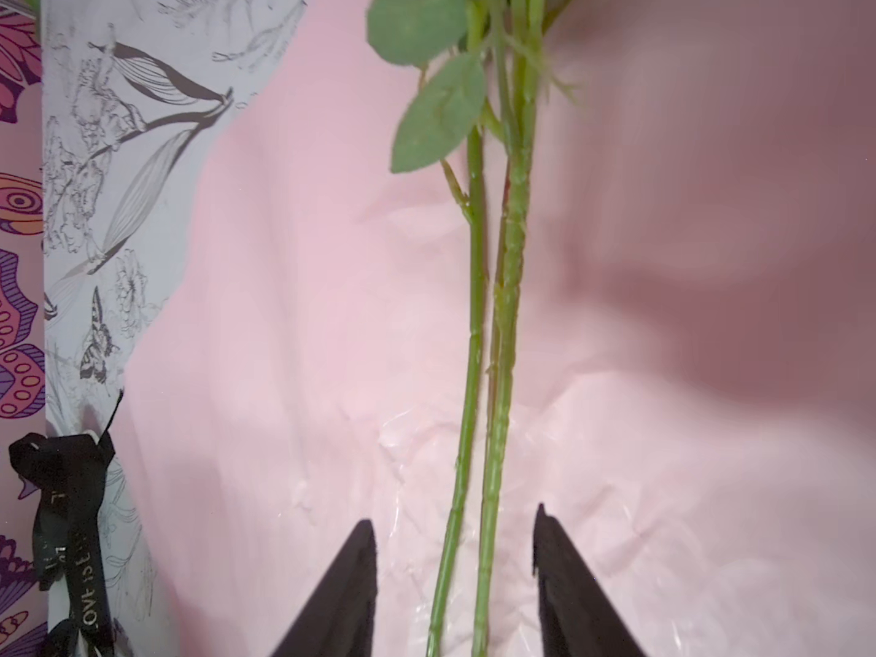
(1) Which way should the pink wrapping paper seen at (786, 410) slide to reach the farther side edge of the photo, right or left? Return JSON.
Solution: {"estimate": "left"}
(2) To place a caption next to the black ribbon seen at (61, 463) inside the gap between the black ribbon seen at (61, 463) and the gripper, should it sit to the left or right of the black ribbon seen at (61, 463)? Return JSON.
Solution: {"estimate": "right"}
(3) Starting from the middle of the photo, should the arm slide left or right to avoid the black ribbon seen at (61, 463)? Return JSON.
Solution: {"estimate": "right"}
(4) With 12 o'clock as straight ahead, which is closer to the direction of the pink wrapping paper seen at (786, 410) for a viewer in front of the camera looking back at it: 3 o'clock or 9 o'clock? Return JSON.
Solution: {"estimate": "9 o'clock"}
